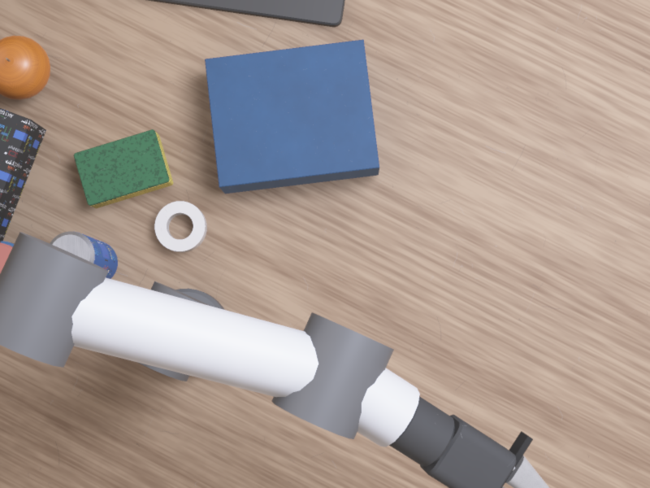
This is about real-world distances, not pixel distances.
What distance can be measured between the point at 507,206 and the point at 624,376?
24.1cm

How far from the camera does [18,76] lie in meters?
1.343

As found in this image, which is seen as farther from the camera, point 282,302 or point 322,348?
point 282,302

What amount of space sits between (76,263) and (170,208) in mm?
488

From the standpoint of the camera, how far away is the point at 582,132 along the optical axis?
1390 mm

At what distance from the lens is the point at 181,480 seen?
4.486ft

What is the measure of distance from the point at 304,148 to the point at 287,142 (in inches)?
0.81

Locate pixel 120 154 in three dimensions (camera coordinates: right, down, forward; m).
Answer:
(-0.240, -0.105, 1.364)

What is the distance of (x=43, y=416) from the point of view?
137.7cm

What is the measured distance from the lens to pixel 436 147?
4.567 ft

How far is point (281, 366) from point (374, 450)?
454mm

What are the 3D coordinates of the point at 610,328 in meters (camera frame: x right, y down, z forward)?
(0.337, 0.099, 1.370)

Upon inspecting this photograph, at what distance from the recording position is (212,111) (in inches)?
52.60

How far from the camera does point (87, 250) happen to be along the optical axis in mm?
1256

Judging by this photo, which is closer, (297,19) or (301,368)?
(301,368)

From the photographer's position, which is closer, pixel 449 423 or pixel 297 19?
pixel 449 423

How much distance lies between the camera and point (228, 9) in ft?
4.592
